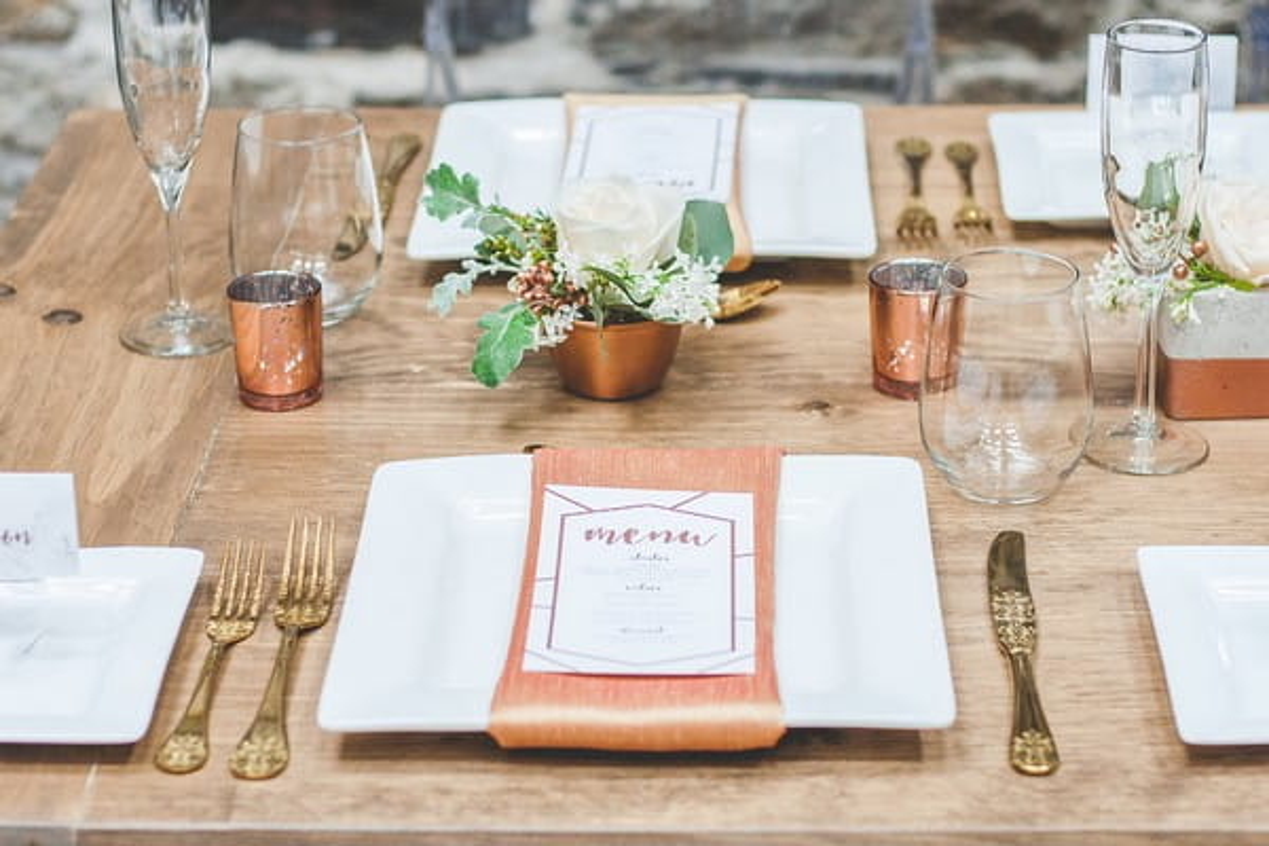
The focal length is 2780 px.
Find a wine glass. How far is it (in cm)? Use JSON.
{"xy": [1151, 210], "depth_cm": 138.8}
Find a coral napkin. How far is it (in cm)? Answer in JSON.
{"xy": [633, 692], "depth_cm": 123.0}
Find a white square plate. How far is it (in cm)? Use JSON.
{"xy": [476, 582], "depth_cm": 134.1}
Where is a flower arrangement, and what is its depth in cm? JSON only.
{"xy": [580, 263], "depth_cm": 144.6}
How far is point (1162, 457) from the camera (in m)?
1.449
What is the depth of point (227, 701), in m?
1.263
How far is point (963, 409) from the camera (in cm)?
136.6
